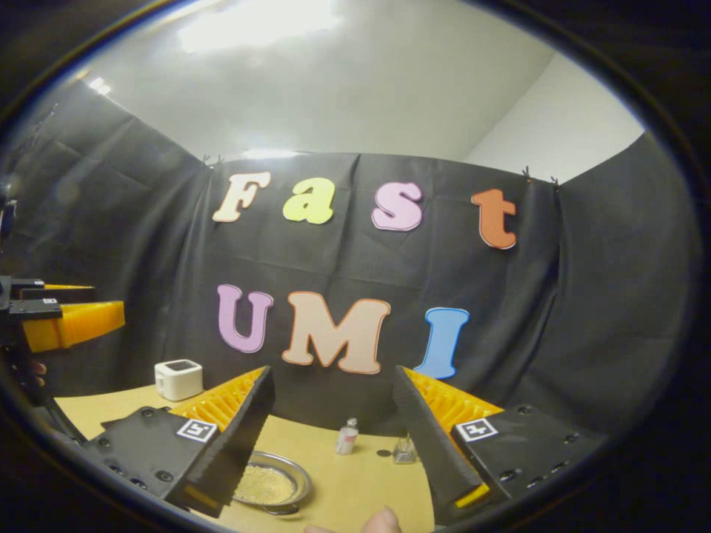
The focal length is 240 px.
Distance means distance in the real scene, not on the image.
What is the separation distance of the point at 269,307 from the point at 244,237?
0.385 metres

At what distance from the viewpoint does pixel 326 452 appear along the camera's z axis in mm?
585

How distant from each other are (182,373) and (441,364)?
1005 mm

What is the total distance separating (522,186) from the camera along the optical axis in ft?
3.162

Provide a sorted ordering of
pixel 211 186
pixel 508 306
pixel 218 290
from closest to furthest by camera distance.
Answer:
pixel 508 306, pixel 218 290, pixel 211 186

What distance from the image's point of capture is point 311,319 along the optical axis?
85.9cm

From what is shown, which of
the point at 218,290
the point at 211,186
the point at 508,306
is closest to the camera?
the point at 508,306

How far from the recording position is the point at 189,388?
68.2 centimetres

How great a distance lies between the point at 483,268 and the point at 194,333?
130.3cm

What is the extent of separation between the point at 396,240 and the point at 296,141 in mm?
1628

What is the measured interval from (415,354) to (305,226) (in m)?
0.722

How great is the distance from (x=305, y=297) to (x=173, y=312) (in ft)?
2.297

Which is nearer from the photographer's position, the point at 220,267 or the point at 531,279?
the point at 531,279

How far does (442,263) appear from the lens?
0.878m

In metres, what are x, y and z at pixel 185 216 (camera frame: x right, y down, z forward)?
(-0.895, -0.312, 1.008)

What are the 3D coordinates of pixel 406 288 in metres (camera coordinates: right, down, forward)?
(0.191, 0.091, 0.864)

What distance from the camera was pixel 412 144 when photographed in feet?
5.629

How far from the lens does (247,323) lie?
34.53 inches

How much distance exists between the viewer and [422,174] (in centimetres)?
101.4

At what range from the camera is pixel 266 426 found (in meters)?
0.692

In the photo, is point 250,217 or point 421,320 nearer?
point 421,320

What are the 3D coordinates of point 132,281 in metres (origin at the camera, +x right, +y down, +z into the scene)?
(-0.973, 0.068, 0.703)

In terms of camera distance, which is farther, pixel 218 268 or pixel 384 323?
pixel 218 268
